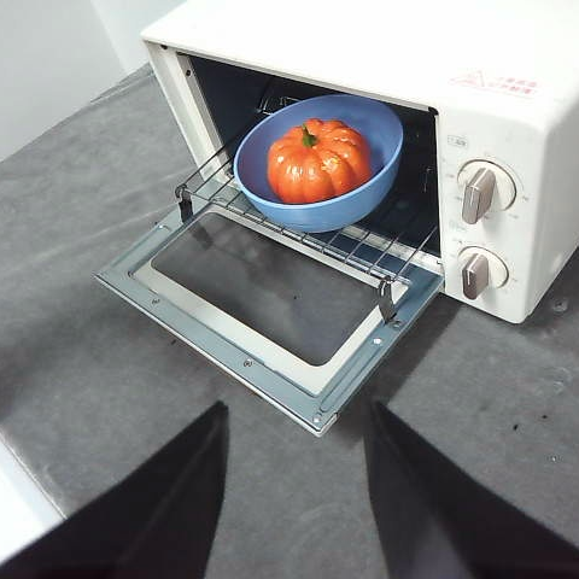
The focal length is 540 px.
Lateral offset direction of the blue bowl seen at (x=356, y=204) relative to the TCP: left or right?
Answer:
Right.
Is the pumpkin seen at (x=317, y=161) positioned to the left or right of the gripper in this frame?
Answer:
Right.
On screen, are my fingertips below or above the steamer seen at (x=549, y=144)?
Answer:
Below.
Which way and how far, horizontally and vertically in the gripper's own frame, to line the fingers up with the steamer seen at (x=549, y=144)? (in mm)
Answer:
Right 132 mm, then up 39 mm.
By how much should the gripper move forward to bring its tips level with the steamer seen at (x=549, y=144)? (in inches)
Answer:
~7.3 in.
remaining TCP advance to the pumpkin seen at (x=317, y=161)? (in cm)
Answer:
~30.8 cm.
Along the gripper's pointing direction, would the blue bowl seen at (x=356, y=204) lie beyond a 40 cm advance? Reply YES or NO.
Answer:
NO.
